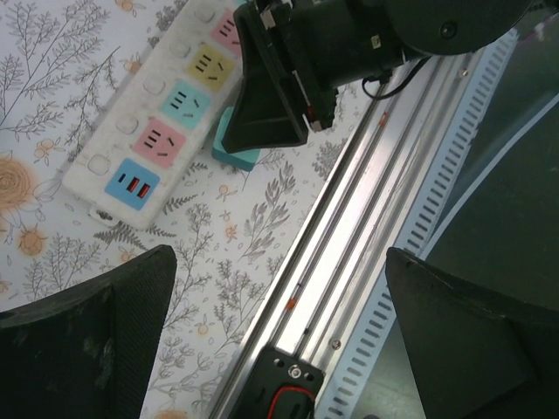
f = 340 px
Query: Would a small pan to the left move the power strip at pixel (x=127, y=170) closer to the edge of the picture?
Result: No.
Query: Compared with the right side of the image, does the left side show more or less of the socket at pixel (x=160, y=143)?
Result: More.
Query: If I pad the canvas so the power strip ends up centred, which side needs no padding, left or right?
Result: Right.
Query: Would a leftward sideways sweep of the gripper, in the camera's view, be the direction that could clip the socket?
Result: Yes.
